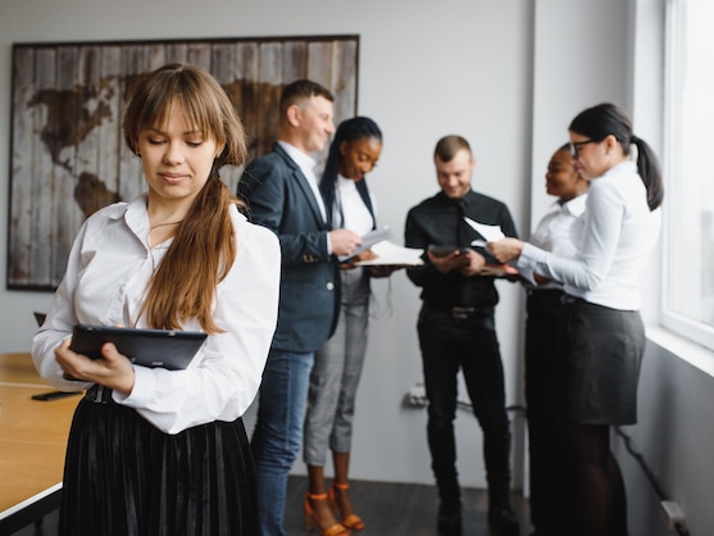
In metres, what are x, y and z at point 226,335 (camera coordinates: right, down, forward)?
(-0.22, 0.11, 1.27)

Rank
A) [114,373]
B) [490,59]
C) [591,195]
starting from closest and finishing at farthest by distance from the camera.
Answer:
[114,373] < [591,195] < [490,59]

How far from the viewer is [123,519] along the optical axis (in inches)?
49.4

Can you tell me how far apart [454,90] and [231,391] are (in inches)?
108

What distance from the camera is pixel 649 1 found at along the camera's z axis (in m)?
3.23

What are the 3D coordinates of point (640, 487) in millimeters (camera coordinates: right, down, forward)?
(1083, 841, 2835)

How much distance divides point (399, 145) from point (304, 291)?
1.41 meters

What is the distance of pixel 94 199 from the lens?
399 centimetres

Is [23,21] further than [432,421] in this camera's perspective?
Yes

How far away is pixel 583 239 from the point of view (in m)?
2.34

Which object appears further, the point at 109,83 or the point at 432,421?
the point at 109,83

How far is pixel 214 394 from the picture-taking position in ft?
4.01

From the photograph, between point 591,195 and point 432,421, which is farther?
point 432,421

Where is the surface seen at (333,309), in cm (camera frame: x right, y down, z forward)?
(-8, 15, 266)

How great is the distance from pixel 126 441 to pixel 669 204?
259 cm

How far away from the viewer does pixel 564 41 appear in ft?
11.5

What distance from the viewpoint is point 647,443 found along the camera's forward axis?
273 centimetres

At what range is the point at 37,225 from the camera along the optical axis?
13.3ft

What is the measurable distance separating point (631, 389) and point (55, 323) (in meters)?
1.72

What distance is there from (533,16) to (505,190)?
85 centimetres

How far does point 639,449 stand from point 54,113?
3340mm

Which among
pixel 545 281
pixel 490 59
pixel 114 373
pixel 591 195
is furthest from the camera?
pixel 490 59

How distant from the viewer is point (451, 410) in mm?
3073
